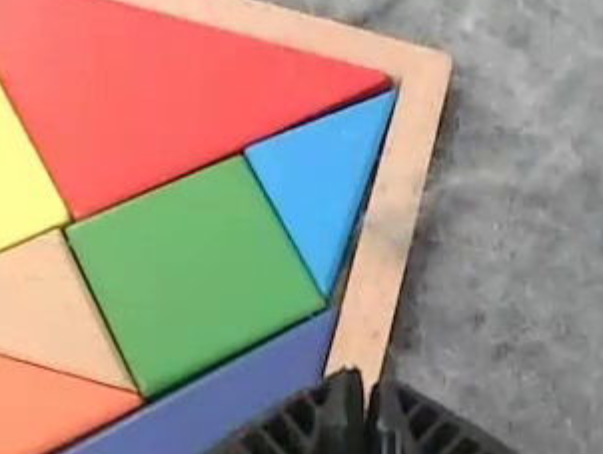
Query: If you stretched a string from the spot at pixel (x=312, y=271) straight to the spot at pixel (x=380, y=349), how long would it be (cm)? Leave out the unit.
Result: 2.1
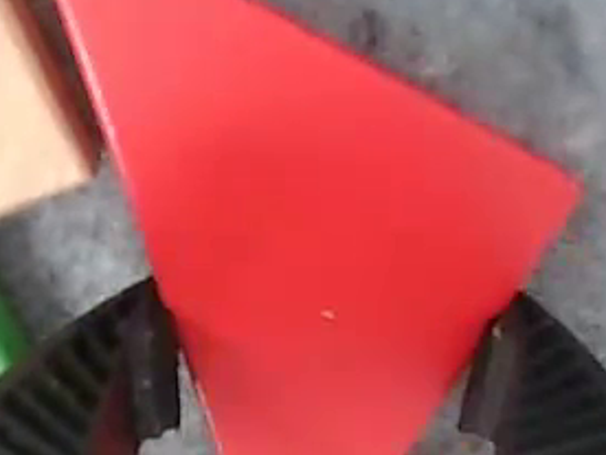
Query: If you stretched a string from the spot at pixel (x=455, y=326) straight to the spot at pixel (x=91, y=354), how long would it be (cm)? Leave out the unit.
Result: 4.1
